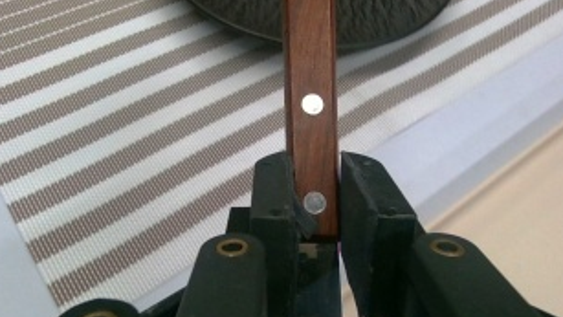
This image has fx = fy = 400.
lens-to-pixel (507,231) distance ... 206 mm
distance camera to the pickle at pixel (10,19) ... No pickle in view
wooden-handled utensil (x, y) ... (309,55)
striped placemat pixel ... (114,145)
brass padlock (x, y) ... Not in the image
